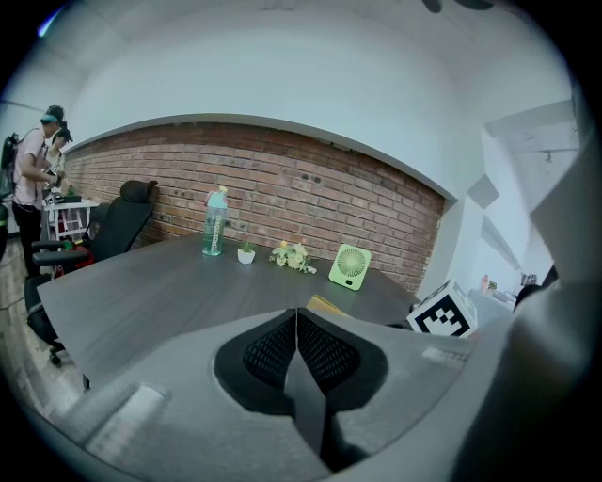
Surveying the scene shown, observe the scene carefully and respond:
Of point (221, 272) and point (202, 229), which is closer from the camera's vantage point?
point (221, 272)

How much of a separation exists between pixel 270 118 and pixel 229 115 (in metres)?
0.230

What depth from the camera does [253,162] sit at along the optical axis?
2.430 feet

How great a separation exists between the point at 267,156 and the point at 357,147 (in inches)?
20.19

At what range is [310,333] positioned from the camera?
0.288 feet

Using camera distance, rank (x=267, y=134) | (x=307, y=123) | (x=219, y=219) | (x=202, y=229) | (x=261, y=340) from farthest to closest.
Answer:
(x=202, y=229), (x=267, y=134), (x=307, y=123), (x=219, y=219), (x=261, y=340)

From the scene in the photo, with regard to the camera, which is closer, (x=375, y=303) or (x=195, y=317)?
(x=195, y=317)

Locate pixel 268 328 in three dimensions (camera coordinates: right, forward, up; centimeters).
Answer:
(-2.0, 7.9, -5.5)

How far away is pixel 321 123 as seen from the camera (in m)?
0.596

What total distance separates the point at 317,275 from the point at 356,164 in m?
0.699

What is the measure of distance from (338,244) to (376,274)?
0.304 meters

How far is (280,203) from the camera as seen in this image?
0.796 m

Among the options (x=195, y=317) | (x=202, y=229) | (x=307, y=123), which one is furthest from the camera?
(x=202, y=229)

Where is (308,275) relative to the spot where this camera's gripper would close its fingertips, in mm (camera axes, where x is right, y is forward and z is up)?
(26, 472, -96)

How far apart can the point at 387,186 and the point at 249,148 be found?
2.917 feet

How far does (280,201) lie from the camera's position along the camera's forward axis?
79.4 cm

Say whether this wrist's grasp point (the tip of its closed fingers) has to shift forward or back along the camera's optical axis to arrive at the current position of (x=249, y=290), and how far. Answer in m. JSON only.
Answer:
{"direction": "forward", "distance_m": 0.270}

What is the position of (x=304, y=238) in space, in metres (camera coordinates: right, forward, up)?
(0.025, 0.842, 0.006)

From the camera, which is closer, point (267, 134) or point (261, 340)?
point (261, 340)

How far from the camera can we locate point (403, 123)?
23.81 inches

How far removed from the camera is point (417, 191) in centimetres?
83.3

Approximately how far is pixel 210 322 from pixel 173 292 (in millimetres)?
135

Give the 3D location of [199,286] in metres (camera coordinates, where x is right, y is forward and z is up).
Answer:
(-0.266, 0.322, -0.125)

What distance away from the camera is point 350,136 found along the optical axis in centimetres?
61.5

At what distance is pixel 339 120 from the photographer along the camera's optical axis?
0.596 metres

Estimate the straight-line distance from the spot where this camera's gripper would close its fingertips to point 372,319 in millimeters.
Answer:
369

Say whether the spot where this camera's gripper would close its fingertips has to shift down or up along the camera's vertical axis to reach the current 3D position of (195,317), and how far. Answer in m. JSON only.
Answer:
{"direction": "down", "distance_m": 0.103}
